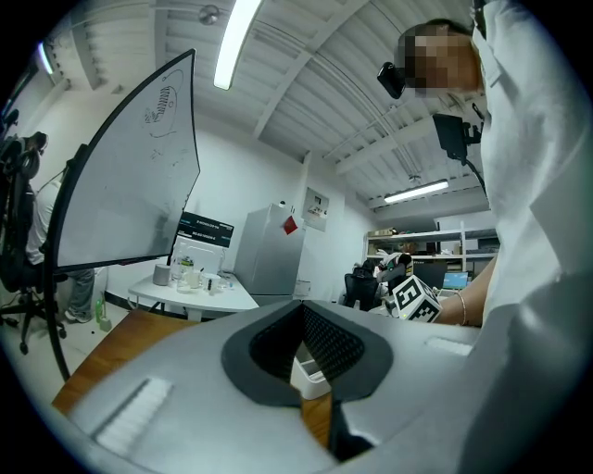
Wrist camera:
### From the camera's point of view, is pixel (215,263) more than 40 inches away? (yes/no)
no

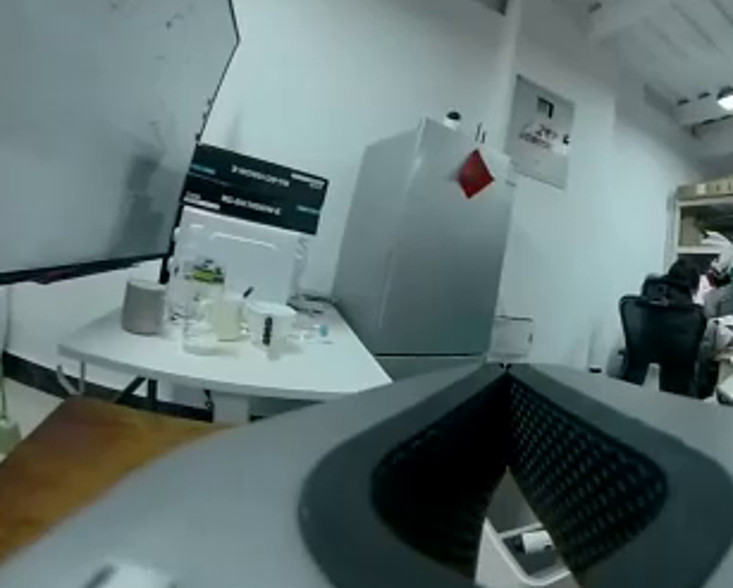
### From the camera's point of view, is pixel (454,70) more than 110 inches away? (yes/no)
no

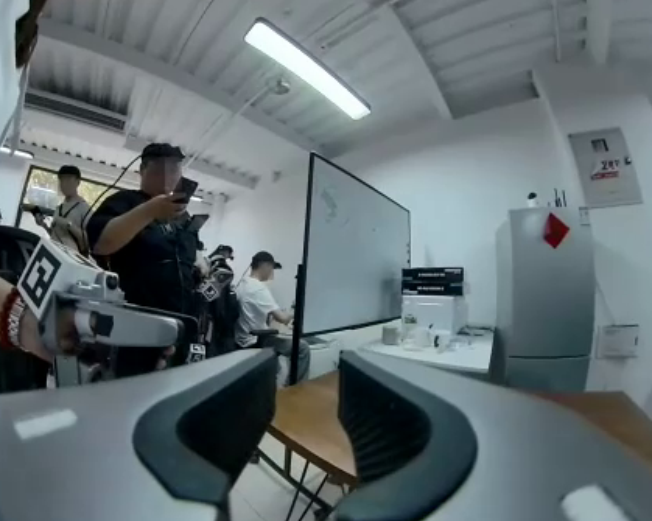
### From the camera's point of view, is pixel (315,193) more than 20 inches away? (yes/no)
yes

